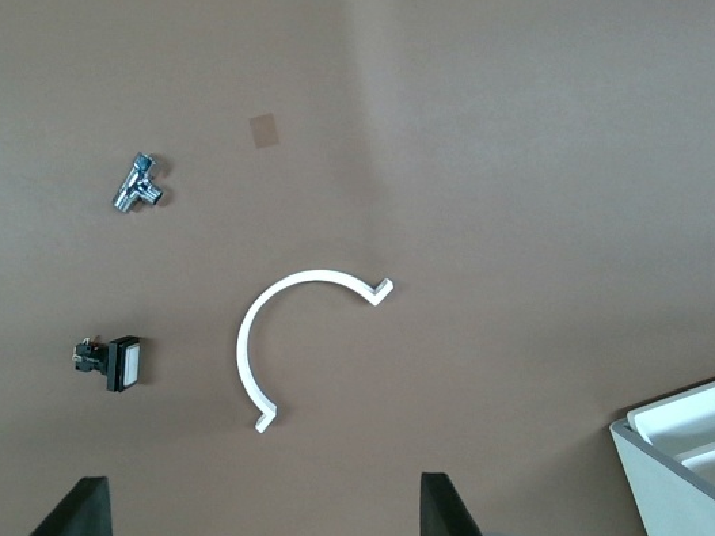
Aiming the tool tip at the white curved strip without moving forward requires 0.080 metres right and 0.023 metres up.
To be level with the white curved strip, the gripper must still advance 0.352 metres.
